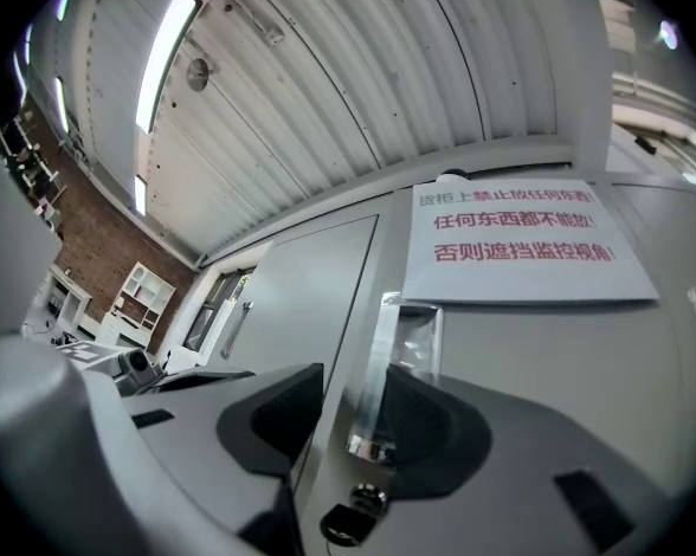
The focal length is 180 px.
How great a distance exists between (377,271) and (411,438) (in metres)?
0.14

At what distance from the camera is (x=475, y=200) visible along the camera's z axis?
0.512 feet

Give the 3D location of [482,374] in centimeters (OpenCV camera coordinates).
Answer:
(8.2, 6.0, 8.6)

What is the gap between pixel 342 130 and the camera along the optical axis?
1000 millimetres

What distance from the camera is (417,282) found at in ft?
0.47

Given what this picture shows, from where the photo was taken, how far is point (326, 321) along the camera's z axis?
17.9 centimetres

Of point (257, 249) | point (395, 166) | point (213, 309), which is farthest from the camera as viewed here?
point (213, 309)

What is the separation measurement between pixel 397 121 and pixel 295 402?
1.33 metres

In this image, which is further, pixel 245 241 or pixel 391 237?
pixel 245 241

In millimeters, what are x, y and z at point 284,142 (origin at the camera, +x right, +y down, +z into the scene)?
(-491, -1038, 1144)

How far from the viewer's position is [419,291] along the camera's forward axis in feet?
0.46

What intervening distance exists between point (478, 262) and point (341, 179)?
4.739ft

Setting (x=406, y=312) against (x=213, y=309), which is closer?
(x=406, y=312)

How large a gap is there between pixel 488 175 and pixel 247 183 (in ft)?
6.58

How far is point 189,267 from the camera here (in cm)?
340.8

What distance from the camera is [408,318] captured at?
133 millimetres

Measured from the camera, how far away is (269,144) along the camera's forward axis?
3.852 feet

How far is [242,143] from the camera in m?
1.18

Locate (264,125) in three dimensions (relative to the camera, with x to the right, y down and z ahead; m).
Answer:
(-0.632, -1.138, 1.037)

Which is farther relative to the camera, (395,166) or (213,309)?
(213,309)

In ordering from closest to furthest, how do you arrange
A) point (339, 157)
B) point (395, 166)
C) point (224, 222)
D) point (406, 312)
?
1. point (406, 312)
2. point (395, 166)
3. point (339, 157)
4. point (224, 222)

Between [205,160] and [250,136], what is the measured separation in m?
0.72

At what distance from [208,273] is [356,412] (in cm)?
404.8
